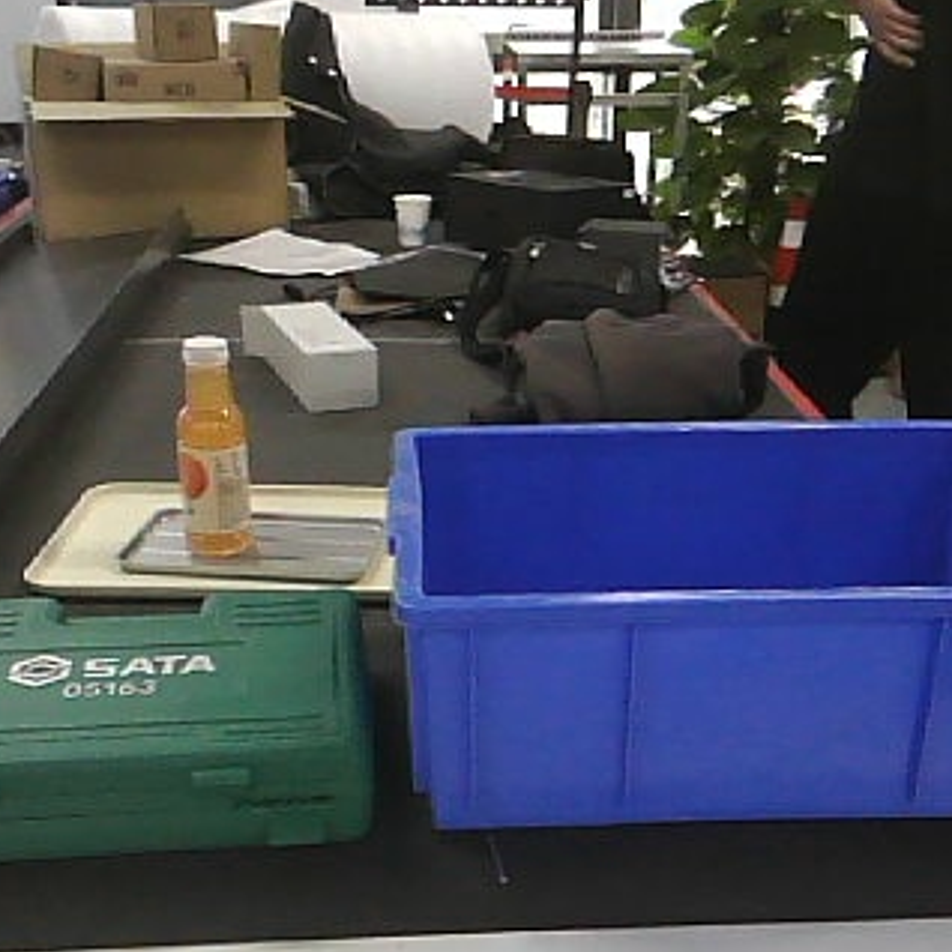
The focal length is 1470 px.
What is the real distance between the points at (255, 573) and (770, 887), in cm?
57.6
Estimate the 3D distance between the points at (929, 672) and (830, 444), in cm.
32.8
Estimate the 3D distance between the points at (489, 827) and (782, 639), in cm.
22.5
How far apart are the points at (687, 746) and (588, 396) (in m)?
0.733
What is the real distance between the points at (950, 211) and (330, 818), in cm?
185.1
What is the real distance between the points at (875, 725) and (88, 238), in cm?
213.5
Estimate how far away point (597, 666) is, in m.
0.921
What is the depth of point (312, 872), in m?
0.949
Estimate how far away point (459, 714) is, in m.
0.929
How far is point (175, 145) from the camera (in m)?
2.701
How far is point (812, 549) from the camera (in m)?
1.227
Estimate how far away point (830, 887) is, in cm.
95.9
